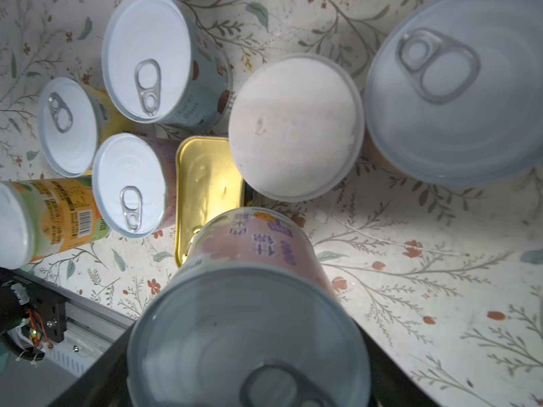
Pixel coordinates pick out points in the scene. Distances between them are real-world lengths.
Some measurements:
How much is the distance from the spot at pixel (408, 302) to the spot at pixel (169, 172)? Don't use digits. Nineteen centimetres.
Give an estimate of the distance between the spot at pixel (76, 325) and the spot at pixel (296, 121). Don't use digits. Forty-one centimetres.
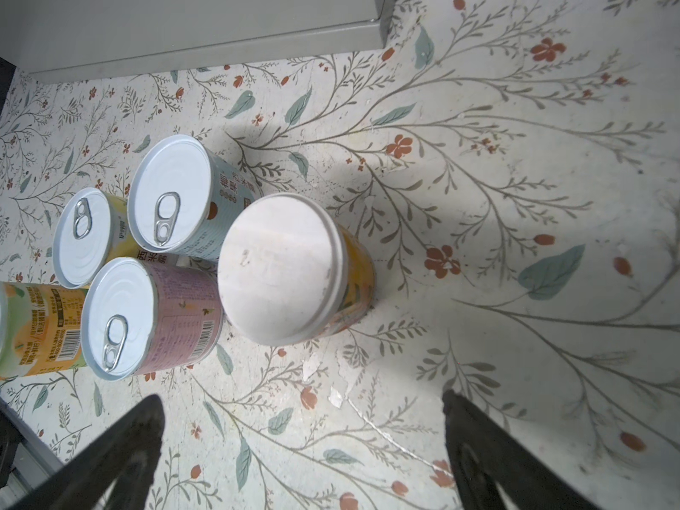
How much is the distance from the spot at pixel (241, 143) to the spot at pixel (123, 387)? Don't use digits. Twenty-three centimetres.
Give an estimate of the distance between the spot at pixel (117, 47) and the spot at pixel (359, 98). Don't use digits. Twenty-seven centimetres.
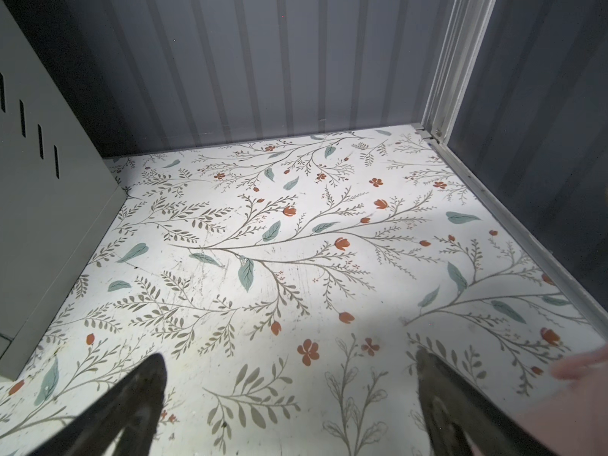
How much is the distance from the spot at pixel (141, 309) to the spot at pixel (242, 117)? Don't use digits. Thirty-two centimetres.
Give an estimate of the distance between the spot at pixel (541, 373) and the spot at pixel (262, 436). Don't use digits. Nineteen centimetres.
